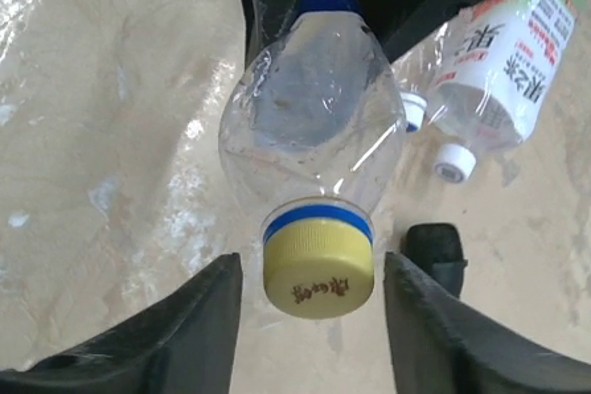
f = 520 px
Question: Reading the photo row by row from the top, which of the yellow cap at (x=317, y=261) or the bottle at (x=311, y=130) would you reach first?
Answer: The bottle.

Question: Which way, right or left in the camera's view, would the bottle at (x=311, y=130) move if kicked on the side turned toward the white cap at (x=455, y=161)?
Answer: Left.

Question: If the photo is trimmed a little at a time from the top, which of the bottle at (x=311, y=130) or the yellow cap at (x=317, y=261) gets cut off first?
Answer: The bottle.

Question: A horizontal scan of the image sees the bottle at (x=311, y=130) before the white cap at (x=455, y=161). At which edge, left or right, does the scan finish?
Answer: Right.

